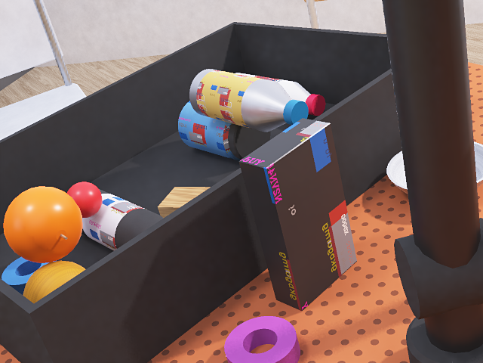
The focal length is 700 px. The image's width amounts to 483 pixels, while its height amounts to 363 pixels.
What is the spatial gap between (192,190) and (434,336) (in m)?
0.402

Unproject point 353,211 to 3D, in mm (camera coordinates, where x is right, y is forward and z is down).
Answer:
(130, 816, 35)

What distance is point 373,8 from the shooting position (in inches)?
146.68

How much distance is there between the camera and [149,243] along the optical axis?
644 mm

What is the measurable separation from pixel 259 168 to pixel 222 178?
343mm

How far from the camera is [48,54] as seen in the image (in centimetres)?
267.3

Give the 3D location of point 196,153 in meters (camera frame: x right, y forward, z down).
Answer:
(-0.067, 1.043, -0.042)

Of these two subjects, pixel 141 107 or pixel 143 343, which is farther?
pixel 141 107

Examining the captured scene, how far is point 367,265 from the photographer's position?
0.724 m

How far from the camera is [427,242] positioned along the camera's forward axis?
0.503 meters

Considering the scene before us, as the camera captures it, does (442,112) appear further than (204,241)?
No

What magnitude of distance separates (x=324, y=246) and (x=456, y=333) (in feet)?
0.594

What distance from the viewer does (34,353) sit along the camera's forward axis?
2.107 feet

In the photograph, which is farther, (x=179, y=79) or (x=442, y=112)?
(x=179, y=79)

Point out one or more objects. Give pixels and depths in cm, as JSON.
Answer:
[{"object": "bottle", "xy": [244, 100], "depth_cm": 85.5}, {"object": "box", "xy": [299, 211], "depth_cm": 65.2}]

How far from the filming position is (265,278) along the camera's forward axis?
0.745 metres

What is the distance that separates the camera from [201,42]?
112.5cm

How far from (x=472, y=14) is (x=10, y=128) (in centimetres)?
234.6
